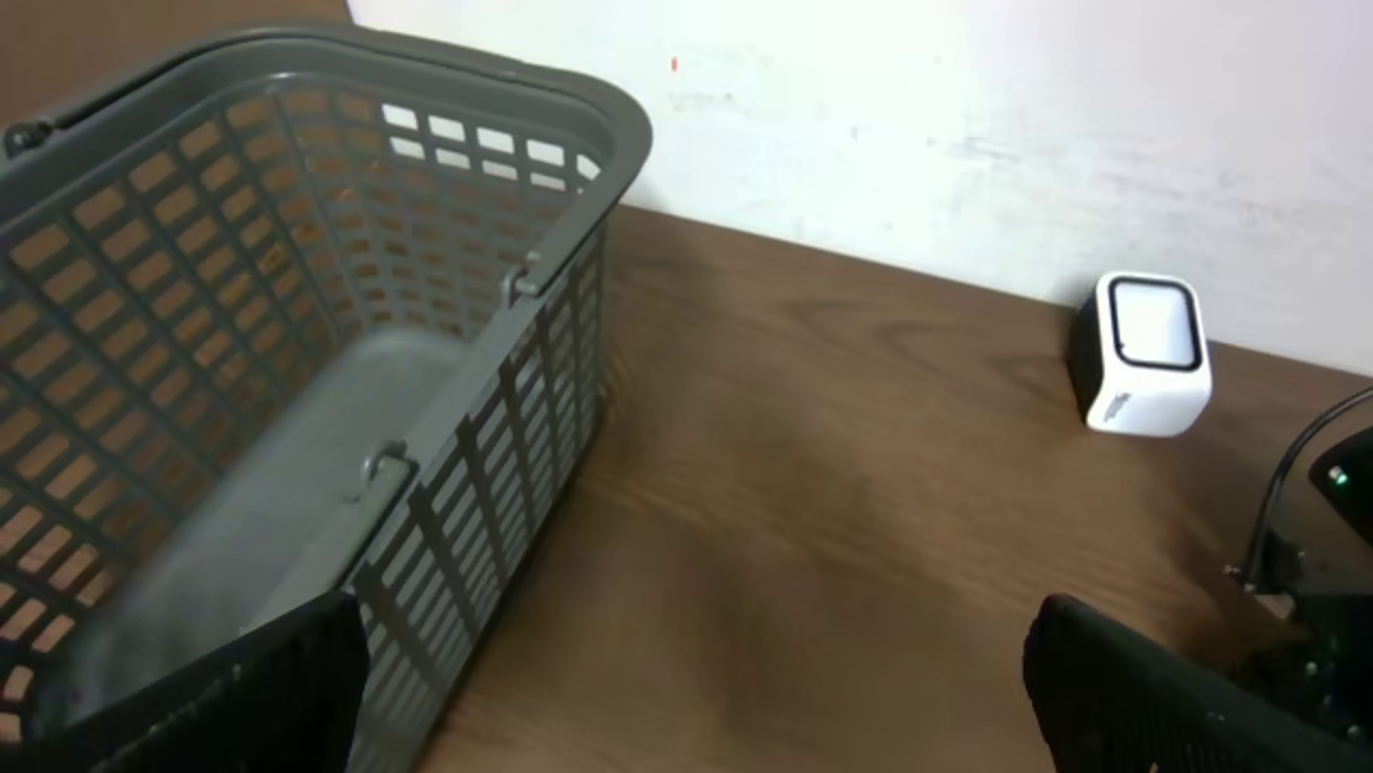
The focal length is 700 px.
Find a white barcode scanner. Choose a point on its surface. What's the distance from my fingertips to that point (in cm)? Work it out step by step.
Where the fingertips would meet: at (685, 634), depth ≈ 9.5 cm
White barcode scanner: at (1138, 340), depth ≈ 57.4 cm
Forward = object depth − fingertip depth = 57.4 − 9.5 = 47.9 cm
Right of the fingertips ≈ 37.1 cm
Down from the fingertips ≈ -7.3 cm
Total distance = √(forward² + right² + down²) = √(47.9² + 37.1² + (-7.3)²) = 61.0 cm
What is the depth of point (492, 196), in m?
0.460
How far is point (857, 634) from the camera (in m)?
0.484
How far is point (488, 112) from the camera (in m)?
0.417
